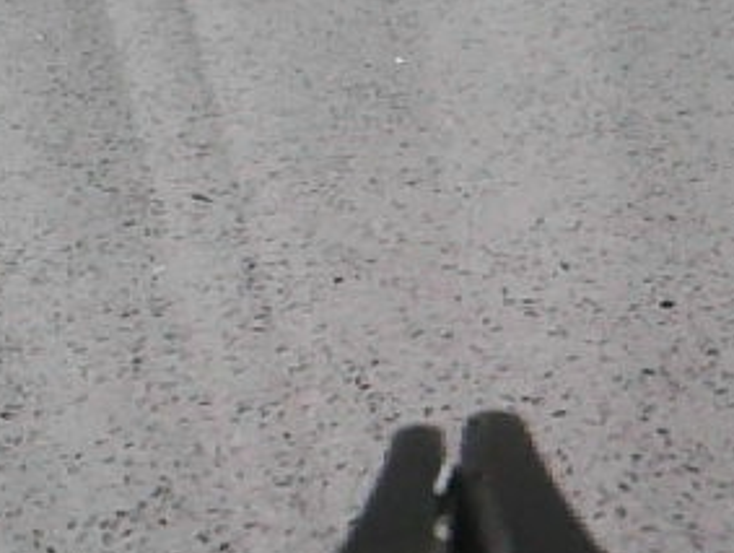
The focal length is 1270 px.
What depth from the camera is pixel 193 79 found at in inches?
16.64

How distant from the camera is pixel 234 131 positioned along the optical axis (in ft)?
1.264

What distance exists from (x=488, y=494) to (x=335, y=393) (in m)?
0.171

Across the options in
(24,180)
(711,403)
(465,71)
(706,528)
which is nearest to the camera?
(706,528)

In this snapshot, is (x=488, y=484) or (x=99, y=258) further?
(x=99, y=258)

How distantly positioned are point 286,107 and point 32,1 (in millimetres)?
164

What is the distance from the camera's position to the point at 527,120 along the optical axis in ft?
1.211

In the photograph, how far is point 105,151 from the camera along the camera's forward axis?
383mm

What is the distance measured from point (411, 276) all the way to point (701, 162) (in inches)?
3.59

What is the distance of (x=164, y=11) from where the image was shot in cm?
48.4

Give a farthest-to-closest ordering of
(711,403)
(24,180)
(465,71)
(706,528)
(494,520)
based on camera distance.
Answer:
1. (465,71)
2. (24,180)
3. (711,403)
4. (706,528)
5. (494,520)

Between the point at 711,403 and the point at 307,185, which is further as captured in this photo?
the point at 307,185

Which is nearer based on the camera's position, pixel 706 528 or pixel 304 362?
pixel 706 528

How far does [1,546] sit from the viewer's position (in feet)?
0.799

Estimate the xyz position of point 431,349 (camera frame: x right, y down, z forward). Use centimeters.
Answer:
(1.4, 1.6, 27.8)

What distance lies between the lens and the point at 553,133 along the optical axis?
1.183 ft

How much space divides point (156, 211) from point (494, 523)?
263mm

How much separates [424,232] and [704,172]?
7.8 centimetres

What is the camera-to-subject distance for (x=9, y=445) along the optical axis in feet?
0.878

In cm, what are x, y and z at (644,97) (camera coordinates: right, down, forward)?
(8.3, -5.4, 37.4)

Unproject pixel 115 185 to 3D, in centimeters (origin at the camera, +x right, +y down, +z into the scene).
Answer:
(-7.0, -2.6, 36.2)

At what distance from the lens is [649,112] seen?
36.5cm

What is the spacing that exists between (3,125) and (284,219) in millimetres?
120
